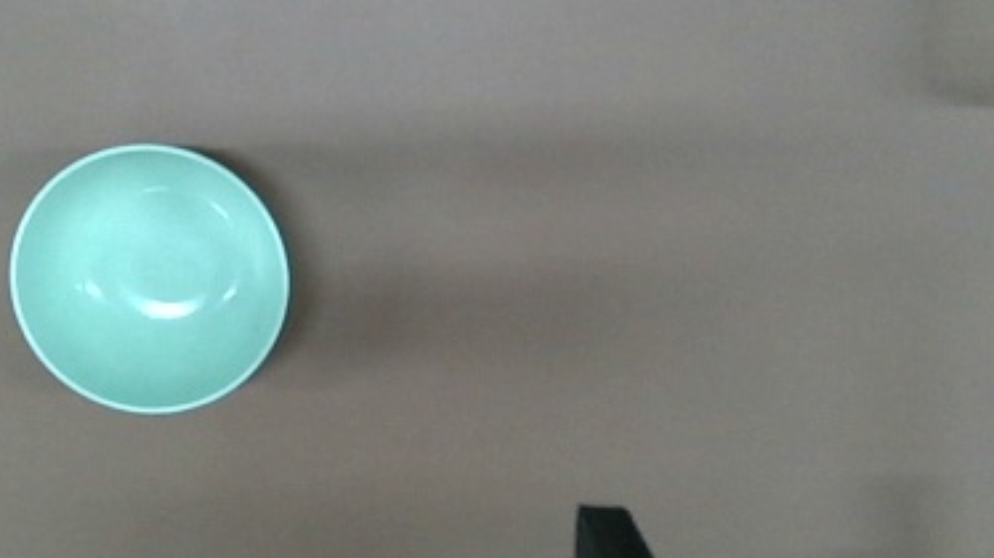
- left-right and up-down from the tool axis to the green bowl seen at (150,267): 9.1 cm to the left; 4.4 cm down.
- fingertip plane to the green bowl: 37.8 cm.
